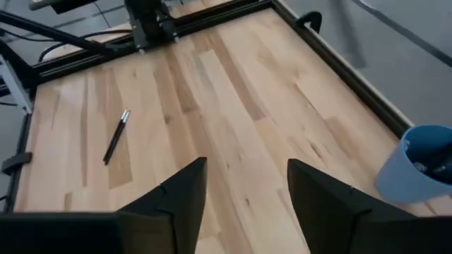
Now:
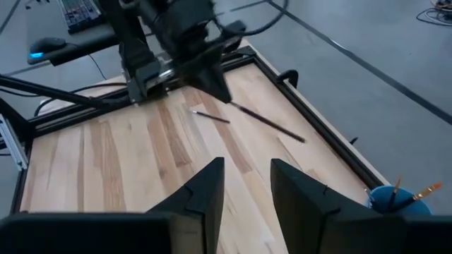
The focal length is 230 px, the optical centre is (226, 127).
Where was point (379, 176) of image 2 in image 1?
[412, 125]
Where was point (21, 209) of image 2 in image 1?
[26, 151]
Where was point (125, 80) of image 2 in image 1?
[130, 27]
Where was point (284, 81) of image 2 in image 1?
[306, 25]
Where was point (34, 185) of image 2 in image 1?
[38, 130]
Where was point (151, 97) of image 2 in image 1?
[158, 43]
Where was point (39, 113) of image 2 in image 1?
[44, 60]
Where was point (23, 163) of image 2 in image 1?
[27, 108]
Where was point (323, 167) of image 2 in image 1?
[345, 115]
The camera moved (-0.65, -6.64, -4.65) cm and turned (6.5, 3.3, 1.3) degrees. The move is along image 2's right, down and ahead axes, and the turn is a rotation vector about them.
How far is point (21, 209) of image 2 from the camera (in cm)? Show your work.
In image 1: (26, 151)
Lens distortion: small
Without the rotation = (26, 151) rotated by (-6.5, -3.3, -1.3) degrees = (-2, 185)
Disparity in y = 185 - 209 = -24 px
Pixels from centre = 185 - 127 = 58 px
Depth = (focal length * move down - pixels from centre * move ahead) / disparity = (230 * (-6.64) - 58 * (-4.65)) / (-24) = (-1527.2 - (-269.7)) / (-24) = -1257.5 / (-24) = 52.4 cm
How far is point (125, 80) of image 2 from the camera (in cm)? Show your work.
In image 1: (130, 27)
Lens distortion: small
Without the rotation = (130, 27) rotated by (-6.5, -3.3, -1.3) degrees = (116, 57)
Disparity in y = 57 - 80 = -23 px
Pixels from centre = 57 - 127 = -70 px
Depth = (focal length * move down - pixels from centre * move ahead) / disparity = (230 * (-6.64) - (-70) * (-4.65)) / (-23) = (-1527.2 - 325.5) / (-23) = -1852.7 / (-23) = 80.6 cm
